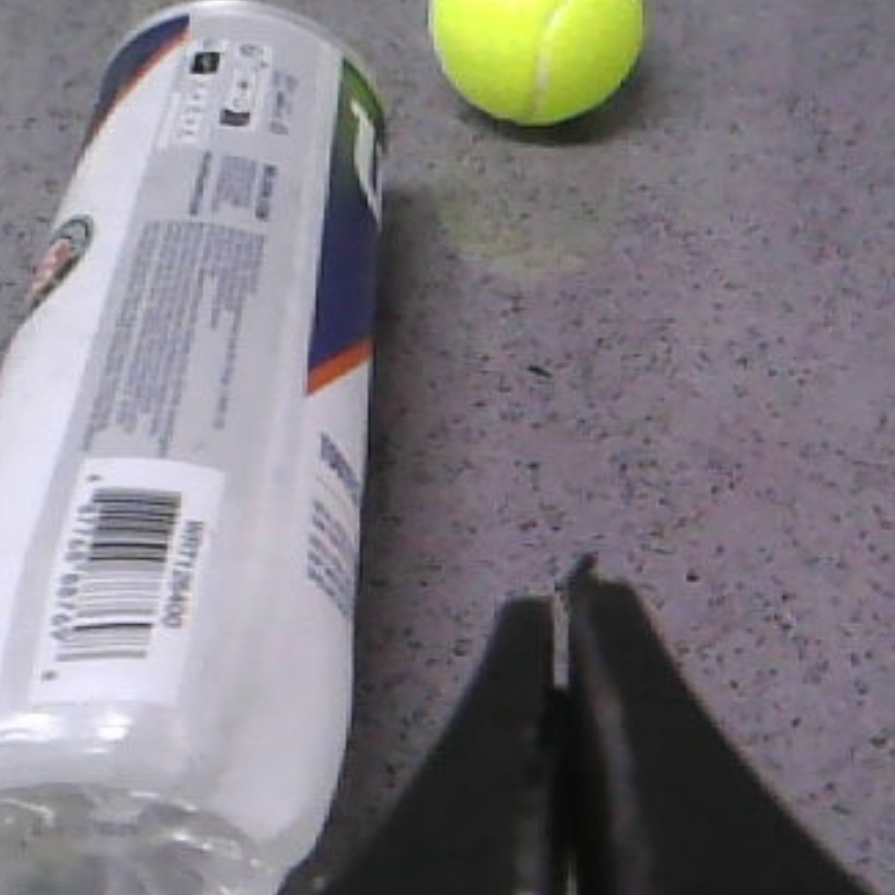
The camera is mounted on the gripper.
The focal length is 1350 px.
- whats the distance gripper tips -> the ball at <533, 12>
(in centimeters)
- Approx. 31.1 centimeters.
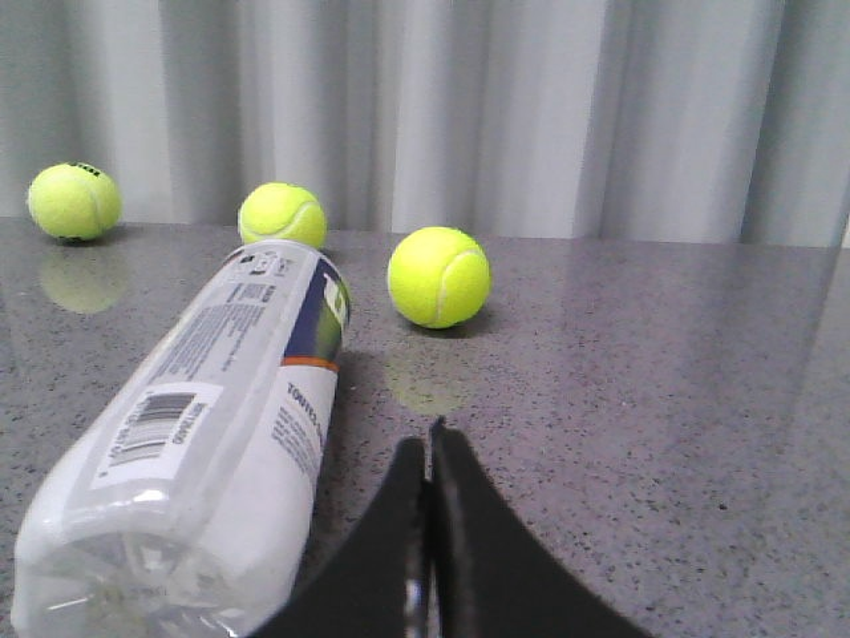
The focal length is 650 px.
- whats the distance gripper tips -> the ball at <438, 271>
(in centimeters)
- Approx. 28.9 centimeters.
